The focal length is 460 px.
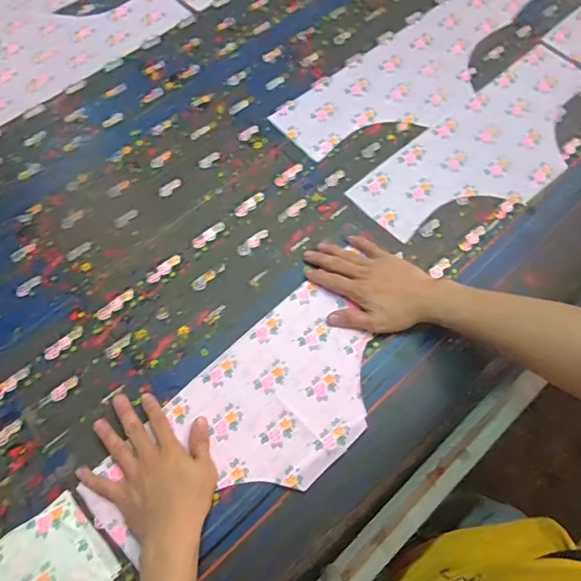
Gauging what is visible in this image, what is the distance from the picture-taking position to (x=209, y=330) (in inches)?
22.89

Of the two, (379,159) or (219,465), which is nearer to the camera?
(219,465)

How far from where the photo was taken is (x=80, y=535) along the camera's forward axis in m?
0.489

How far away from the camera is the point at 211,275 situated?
2.009ft

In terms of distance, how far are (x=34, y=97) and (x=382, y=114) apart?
563 millimetres

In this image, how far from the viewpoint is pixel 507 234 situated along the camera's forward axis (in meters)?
0.622

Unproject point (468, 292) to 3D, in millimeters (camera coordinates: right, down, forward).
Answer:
(201, 3, 505)

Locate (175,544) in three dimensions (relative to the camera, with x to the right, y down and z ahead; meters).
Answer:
(-0.107, 0.241, 0.429)

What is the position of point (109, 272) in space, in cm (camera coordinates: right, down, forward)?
(-24.1, -2.3, 62.2)

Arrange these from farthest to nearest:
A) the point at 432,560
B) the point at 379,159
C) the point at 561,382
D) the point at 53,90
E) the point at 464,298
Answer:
the point at 53,90, the point at 379,159, the point at 432,560, the point at 464,298, the point at 561,382

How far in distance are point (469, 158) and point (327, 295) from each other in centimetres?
30.8

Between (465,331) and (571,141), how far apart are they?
0.407 m

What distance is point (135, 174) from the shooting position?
68.4 centimetres

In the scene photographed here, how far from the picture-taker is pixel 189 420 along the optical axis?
20.96 inches

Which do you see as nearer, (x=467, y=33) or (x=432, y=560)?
(x=432, y=560)

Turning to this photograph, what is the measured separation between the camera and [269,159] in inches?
27.03

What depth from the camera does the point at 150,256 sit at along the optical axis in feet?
2.063

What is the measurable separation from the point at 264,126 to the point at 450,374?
1.495 feet

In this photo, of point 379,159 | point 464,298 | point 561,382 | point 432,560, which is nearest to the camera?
point 561,382

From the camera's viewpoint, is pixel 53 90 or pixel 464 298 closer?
pixel 464 298

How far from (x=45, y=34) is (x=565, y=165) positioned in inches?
34.72

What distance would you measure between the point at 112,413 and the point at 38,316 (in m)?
0.174

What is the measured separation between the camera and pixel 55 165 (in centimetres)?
70.2
